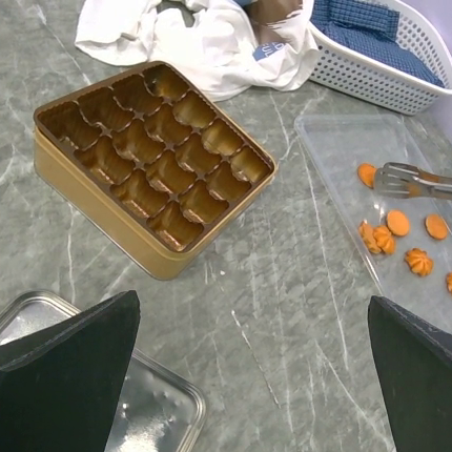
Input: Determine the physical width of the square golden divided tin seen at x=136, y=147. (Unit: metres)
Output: 0.18 m.
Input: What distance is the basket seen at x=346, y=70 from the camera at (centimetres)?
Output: 64 cm.
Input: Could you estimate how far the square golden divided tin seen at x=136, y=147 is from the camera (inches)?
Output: 16 in.
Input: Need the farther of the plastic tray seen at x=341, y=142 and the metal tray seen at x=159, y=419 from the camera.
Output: The plastic tray.
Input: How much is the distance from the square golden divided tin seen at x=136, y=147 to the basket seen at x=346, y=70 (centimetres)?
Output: 39 cm.
